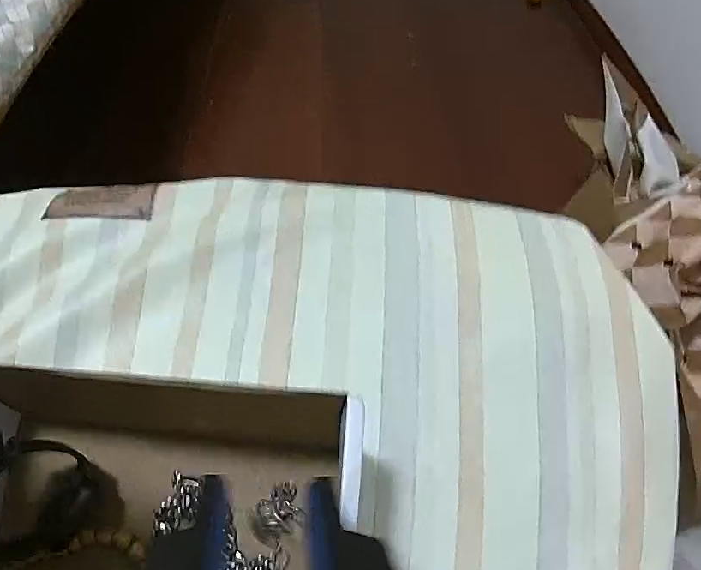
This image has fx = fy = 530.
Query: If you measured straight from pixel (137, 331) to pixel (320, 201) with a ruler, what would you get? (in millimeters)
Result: 127 millimeters
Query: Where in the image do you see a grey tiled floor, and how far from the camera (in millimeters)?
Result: not in the image
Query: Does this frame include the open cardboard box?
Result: yes
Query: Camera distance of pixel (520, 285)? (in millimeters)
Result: 276 millimeters
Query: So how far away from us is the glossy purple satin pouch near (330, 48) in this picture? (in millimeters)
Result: not in the image
